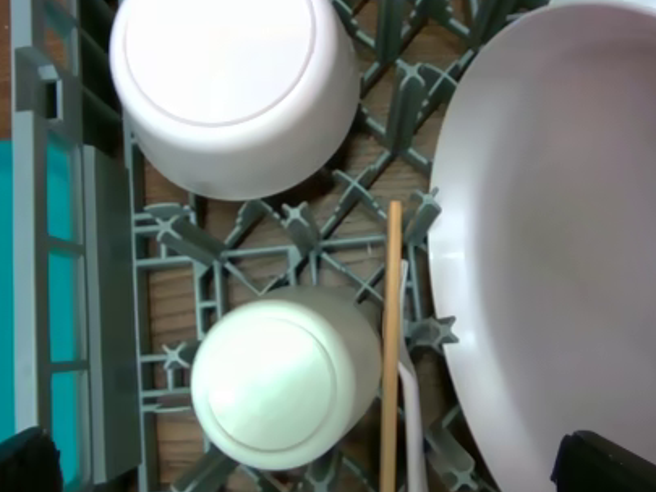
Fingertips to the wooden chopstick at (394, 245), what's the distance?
It measures 162 mm.
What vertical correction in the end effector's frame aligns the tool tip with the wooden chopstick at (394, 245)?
You'd move 22 mm down.
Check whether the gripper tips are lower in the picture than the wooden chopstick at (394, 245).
Yes.
